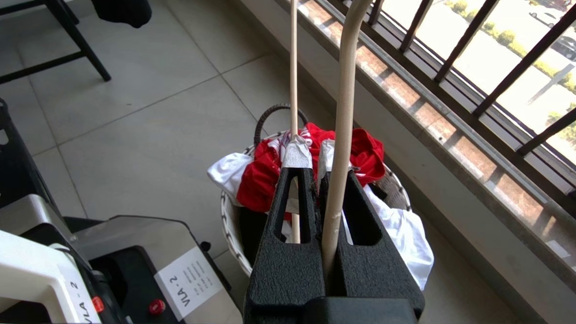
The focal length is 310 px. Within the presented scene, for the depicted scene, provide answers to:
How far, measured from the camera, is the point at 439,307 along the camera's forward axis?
839mm

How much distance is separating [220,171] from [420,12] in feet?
1.949

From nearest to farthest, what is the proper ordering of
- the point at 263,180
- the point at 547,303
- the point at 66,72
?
the point at 263,180, the point at 547,303, the point at 66,72

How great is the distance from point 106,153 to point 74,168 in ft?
0.332

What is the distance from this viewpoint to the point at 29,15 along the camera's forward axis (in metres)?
1.245

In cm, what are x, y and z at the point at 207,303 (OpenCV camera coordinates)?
(-15.0, 26.3, 57.7)

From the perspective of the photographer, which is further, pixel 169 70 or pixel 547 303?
pixel 169 70

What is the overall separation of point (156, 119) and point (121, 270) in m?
0.613

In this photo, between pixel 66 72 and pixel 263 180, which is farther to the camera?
pixel 66 72

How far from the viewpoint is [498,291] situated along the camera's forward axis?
33.06 inches

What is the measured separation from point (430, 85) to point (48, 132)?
1.198m

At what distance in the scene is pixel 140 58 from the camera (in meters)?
1.223

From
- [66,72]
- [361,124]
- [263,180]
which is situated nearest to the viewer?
[263,180]

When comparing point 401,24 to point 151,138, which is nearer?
point 401,24

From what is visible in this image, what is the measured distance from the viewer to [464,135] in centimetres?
76.5

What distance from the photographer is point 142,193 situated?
0.944 metres

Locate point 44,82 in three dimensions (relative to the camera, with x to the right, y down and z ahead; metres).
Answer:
(-0.902, -0.295, 1.141)

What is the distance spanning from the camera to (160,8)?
4.511 ft

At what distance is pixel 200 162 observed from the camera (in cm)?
100.8

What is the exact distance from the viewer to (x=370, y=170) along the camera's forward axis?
603mm

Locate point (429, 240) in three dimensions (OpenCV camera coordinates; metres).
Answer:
(0.422, 0.234, 0.925)

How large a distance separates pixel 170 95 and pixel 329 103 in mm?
580

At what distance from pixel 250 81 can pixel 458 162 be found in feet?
2.557
